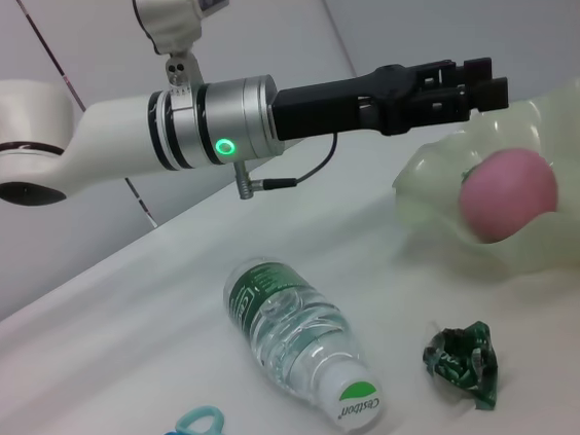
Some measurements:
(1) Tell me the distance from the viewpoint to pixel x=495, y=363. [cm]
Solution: 32.8 cm
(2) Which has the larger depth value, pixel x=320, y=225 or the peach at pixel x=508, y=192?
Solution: pixel x=320, y=225
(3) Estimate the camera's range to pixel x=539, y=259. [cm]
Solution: 38.6 cm
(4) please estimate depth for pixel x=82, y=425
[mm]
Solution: 476 mm
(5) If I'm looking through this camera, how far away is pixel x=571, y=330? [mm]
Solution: 345 mm
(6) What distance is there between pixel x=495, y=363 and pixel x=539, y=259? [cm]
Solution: 9.1 cm
